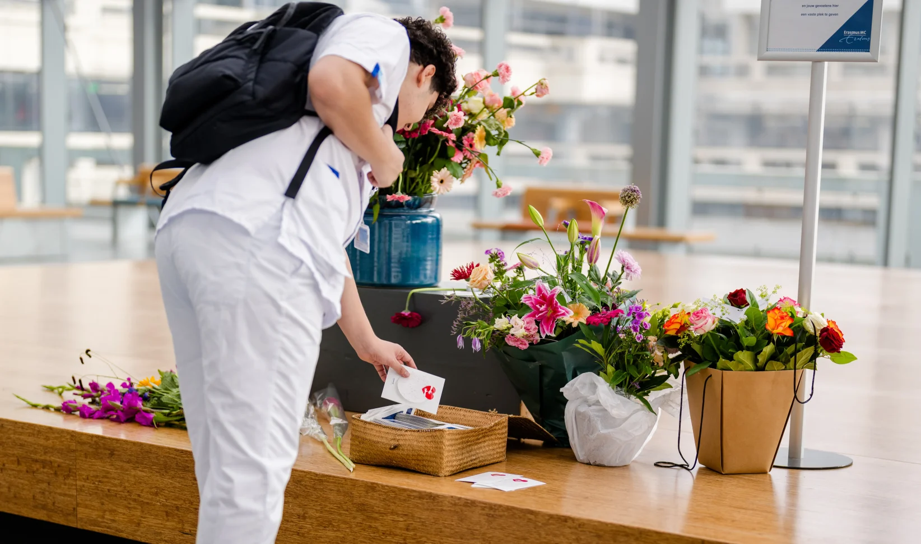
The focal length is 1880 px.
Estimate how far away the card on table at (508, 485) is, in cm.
368.0
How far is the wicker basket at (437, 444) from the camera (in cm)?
388.7
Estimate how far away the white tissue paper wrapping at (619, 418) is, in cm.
393.2
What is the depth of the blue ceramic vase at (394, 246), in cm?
479.7
